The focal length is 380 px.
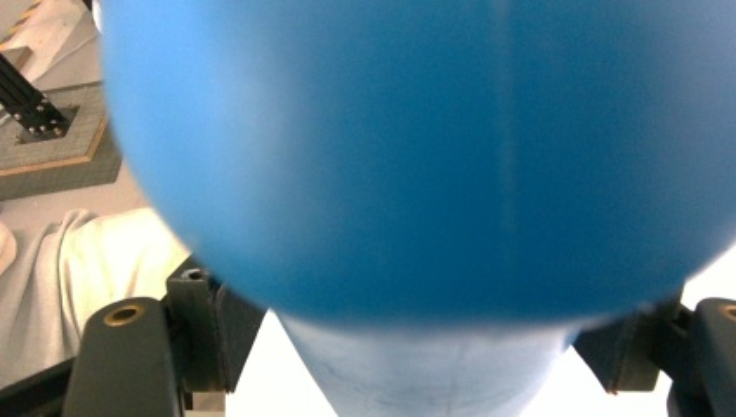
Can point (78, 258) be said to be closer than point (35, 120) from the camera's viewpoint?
Yes

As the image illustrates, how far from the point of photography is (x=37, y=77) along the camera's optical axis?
1605 mm

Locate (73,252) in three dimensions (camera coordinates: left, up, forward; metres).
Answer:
(0.274, -0.042, 0.349)

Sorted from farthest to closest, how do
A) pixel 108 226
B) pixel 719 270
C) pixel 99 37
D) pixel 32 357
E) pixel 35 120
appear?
pixel 99 37
pixel 35 120
pixel 108 226
pixel 32 357
pixel 719 270

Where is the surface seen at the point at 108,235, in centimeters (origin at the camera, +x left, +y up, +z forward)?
(25.2, -2.7, 36.6)

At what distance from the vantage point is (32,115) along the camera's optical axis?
1.283m

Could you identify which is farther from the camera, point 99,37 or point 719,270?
point 99,37

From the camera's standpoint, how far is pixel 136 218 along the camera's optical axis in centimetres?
38.6

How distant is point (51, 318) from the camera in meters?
0.320

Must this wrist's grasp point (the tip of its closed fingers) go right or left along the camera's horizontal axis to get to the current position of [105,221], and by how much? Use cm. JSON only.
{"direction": "left", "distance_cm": 27.8}

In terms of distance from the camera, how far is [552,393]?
0.155 meters

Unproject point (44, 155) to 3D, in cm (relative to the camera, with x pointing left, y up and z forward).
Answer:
(109.8, 17.8, 127.2)

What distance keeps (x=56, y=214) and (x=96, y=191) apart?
123 mm

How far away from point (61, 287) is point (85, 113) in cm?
135.9

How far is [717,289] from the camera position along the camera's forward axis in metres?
0.172

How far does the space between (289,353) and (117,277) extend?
0.257m

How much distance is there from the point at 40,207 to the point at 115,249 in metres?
1.117

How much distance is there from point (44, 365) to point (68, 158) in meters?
1.236

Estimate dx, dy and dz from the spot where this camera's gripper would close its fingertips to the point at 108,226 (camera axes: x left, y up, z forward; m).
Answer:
(0.268, -0.012, 0.263)

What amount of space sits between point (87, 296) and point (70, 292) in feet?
0.049

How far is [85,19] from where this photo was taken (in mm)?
1882

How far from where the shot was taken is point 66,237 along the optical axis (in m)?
0.362

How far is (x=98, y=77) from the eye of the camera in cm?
155.7

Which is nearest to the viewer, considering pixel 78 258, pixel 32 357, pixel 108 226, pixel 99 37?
pixel 32 357

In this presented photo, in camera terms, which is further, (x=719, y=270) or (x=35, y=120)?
(x=35, y=120)

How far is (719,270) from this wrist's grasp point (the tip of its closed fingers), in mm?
171

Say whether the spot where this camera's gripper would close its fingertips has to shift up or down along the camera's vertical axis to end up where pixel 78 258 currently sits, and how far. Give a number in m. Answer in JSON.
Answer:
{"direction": "down", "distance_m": 0.040}
